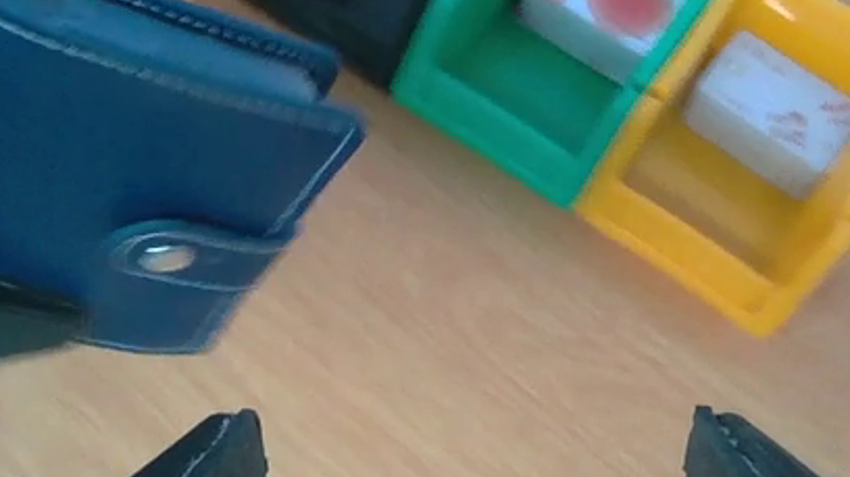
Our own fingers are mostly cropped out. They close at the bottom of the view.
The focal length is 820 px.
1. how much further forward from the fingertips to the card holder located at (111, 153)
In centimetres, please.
Still 7 cm.
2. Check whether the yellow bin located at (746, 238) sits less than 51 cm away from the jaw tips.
Yes.
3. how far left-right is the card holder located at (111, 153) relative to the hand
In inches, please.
3 in left, more or less.
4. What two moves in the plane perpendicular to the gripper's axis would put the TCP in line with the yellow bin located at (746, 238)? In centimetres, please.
The gripper should go 15 cm right and 17 cm down.
